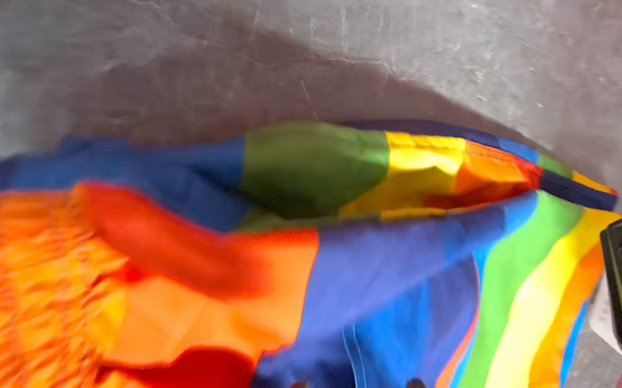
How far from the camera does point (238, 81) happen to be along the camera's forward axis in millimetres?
172

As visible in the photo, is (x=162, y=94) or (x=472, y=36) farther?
(x=472, y=36)

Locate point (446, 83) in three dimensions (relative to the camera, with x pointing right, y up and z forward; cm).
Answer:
(9.2, 6.9, 22.7)

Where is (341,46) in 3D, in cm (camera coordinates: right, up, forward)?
(1.7, 7.4, 18.9)

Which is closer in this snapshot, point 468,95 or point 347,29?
point 347,29

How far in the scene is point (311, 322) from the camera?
5.67 inches

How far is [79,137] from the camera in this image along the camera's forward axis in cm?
15.1

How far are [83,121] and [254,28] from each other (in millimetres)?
80

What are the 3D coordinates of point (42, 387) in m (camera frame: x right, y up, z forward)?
(-0.088, -0.061, 0.129)

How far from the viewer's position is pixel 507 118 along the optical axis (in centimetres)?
26.2

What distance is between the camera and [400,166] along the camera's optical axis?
0.579ft

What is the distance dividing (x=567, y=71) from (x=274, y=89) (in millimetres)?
270

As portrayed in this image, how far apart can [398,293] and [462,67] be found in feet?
0.51

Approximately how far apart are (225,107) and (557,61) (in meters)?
0.28

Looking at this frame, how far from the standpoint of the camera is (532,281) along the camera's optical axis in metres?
0.27

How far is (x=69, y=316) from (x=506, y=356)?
31.3cm

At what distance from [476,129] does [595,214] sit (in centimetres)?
15.2

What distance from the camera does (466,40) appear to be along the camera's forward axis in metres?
0.23

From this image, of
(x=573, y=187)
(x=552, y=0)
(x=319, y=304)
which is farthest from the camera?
(x=573, y=187)

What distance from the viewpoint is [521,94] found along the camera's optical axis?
0.863 ft

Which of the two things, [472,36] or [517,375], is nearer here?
[472,36]

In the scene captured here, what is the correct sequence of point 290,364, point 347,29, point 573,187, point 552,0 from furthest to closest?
point 573,187 > point 552,0 > point 347,29 > point 290,364

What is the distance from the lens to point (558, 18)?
26.3 centimetres
